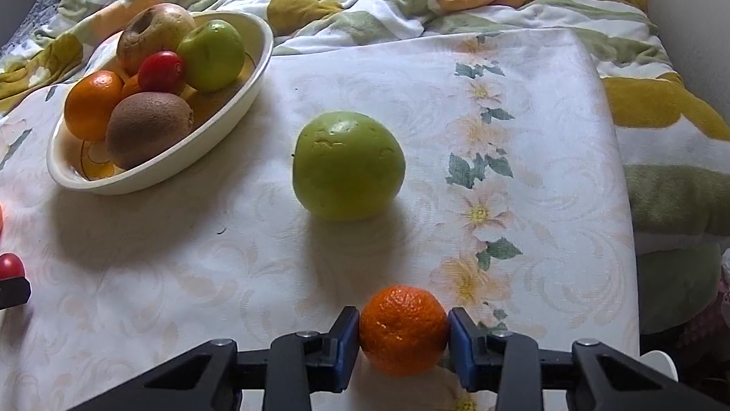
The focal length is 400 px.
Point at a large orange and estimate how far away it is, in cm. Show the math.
Location: (402, 321)
Opposite edges: (403, 285), (403, 375)
Size in pixels = 375 − 285 = 90 px
Real size ≈ 3.1 cm
Distance = focal length × real size ÷ size in pixels = 400 × 3.1 ÷ 90 = 13.8 cm
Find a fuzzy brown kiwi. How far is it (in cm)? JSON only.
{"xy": [147, 123], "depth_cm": 19.8}
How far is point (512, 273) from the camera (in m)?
0.184
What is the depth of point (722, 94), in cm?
58.5
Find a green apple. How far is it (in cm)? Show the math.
Location: (347, 159)
Opposite edges: (292, 166), (404, 166)
Size in pixels = 404 − 292 = 112 px
Real size ≈ 5.2 cm
Distance = focal length × real size ÷ size in pixels = 400 × 5.2 ÷ 112 = 18.6 cm
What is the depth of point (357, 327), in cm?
13.0
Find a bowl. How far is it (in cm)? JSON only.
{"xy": [65, 151], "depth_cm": 22.0}
